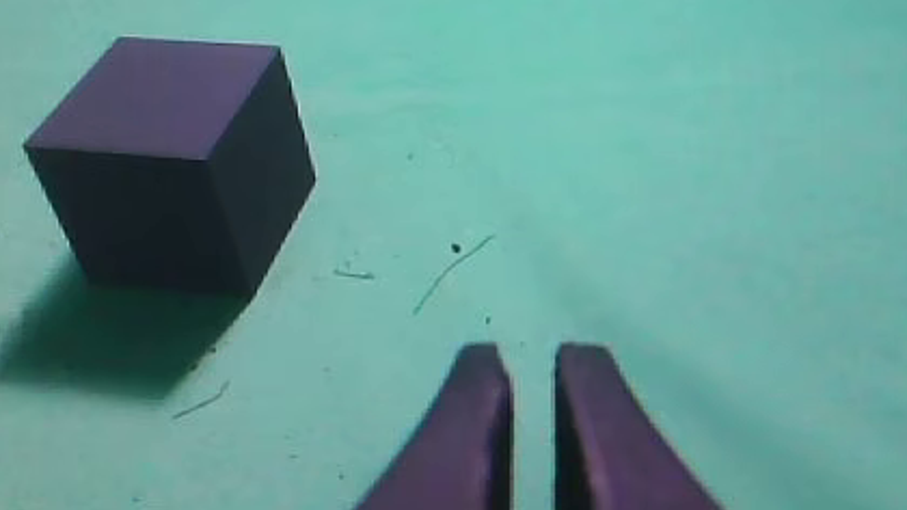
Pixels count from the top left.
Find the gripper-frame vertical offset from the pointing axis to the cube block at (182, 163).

0.059 m down

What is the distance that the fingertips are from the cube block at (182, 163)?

0.194 m

